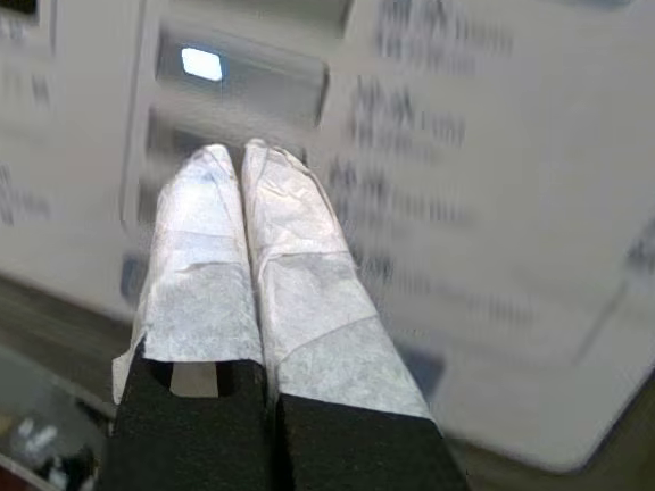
depth to point (340, 135):
12.6 cm.
point (537, 236)/point (366, 404) closer to camera:
Point (366, 404).
depth reading for point (341, 85):
12.1 cm.
